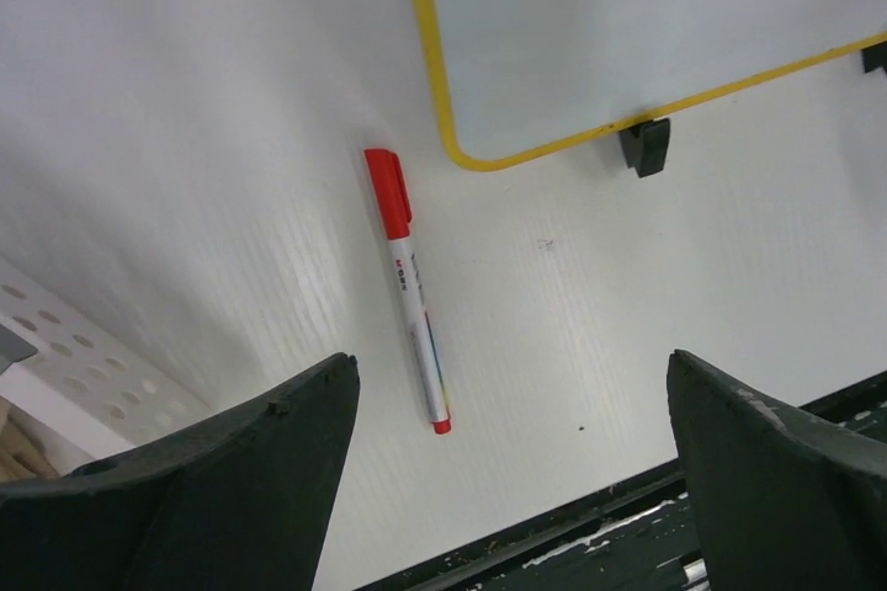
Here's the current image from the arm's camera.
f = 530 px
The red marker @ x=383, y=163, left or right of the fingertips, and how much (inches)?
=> Just about 2 inches to the left.
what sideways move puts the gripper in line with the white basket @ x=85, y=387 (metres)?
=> Around 0.15 metres to the left.
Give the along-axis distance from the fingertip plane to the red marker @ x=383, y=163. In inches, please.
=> 5 inches from the fingertips.
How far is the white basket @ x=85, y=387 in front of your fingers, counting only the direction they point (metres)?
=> Roughly 0.01 metres.
